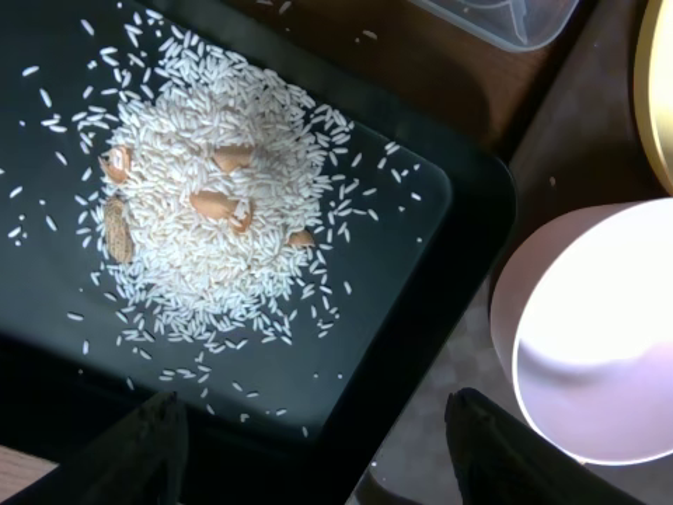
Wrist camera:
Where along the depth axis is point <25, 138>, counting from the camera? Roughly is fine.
The range from the camera to point <25, 138> is 0.18 m.

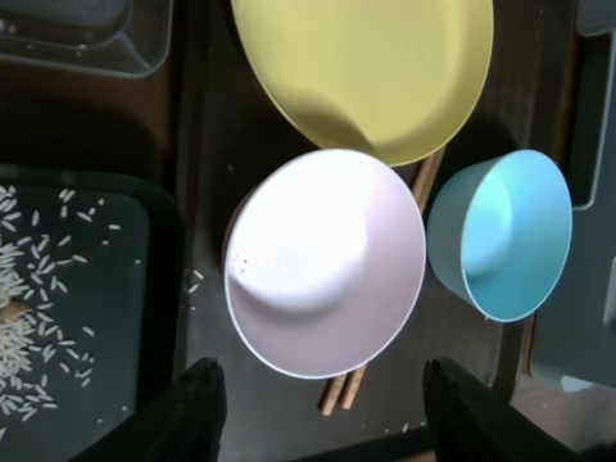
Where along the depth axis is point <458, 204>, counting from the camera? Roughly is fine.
The range from the camera to point <458, 204> is 0.26 m.

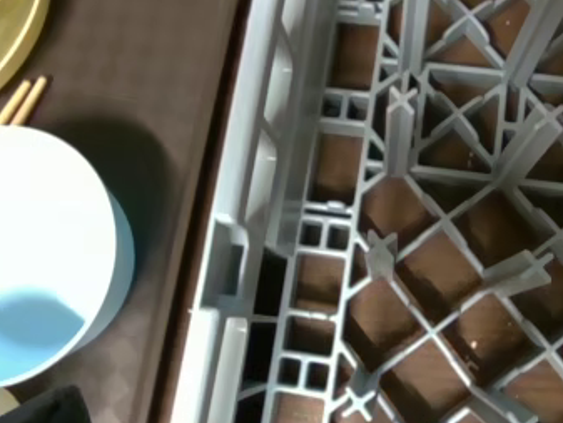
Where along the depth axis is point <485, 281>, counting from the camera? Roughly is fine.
The range from the camera to point <485, 281> is 0.24 m.

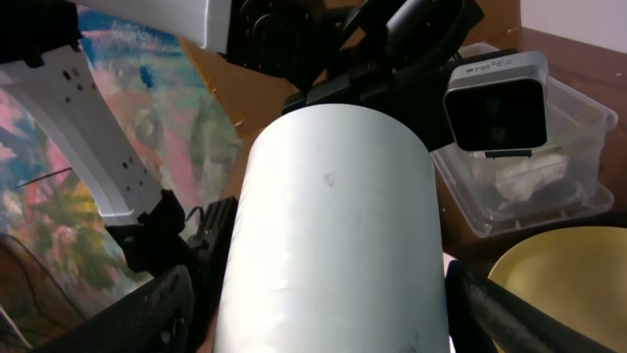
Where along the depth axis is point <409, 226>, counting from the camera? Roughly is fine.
The range from the camera to point <409, 226> is 0.09 m.

